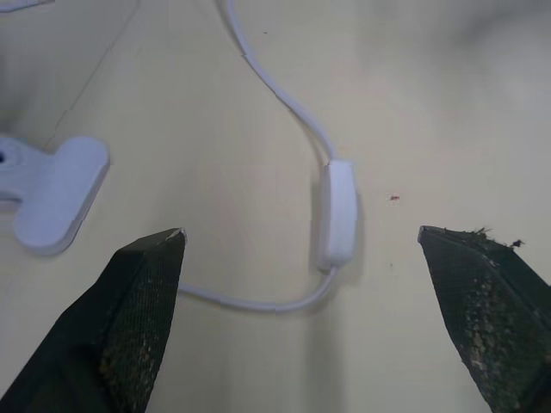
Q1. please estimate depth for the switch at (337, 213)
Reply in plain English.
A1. The estimated depth of the switch at (337, 213) from the camera is 174 mm.

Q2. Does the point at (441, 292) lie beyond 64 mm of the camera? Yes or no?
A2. Yes

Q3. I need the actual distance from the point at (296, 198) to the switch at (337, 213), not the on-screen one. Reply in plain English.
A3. Straight-line distance, the point at (296, 198) to the switch at (337, 213): 38 mm.

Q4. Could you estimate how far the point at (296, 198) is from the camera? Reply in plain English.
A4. The point at (296, 198) lies at roughly 206 mm from the camera.

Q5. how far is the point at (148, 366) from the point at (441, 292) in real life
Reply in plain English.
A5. A straight line from the point at (441, 292) to the point at (148, 366) would be 75 mm long.

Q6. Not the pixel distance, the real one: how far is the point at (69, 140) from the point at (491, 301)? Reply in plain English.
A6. The 3D distance between the point at (69, 140) and the point at (491, 301) comes to 221 mm.

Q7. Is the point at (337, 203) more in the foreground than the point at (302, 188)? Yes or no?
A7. Yes

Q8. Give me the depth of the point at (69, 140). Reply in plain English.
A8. The camera's distance to the point at (69, 140) comes out to 200 mm.

